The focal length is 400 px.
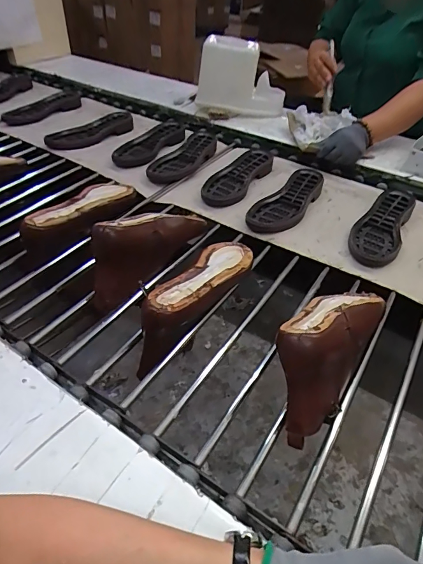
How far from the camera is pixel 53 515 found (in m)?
0.284

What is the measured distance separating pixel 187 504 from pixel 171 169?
0.791 meters

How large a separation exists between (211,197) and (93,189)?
252 mm

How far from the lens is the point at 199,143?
1.089 metres

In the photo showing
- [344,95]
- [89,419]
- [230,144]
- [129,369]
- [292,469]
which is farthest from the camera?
[344,95]

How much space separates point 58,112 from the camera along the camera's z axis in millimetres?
1284

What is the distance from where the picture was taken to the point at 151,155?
1.027 metres

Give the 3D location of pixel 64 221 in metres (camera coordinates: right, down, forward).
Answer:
(-0.257, -0.105, 0.703)

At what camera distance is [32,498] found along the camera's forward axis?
29.8 centimetres

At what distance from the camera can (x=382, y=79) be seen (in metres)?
1.197

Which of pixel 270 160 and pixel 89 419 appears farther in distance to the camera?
pixel 270 160

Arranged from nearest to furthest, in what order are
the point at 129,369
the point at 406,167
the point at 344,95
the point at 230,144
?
1. the point at 129,369
2. the point at 406,167
3. the point at 230,144
4. the point at 344,95

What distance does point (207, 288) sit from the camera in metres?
0.578

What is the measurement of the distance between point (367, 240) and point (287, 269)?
184 mm

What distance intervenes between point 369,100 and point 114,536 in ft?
4.379

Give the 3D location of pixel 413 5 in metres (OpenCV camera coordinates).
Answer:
(0.539, -0.740, 1.080)

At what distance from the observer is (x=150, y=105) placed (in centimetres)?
133.0

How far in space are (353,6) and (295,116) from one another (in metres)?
0.539

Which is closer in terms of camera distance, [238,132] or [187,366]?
[187,366]

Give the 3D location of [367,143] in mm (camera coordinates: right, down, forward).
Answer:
(402, -358, 1043)

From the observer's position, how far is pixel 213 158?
1.084 meters

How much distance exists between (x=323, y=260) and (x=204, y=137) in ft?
1.834

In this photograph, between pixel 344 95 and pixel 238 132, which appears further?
pixel 344 95
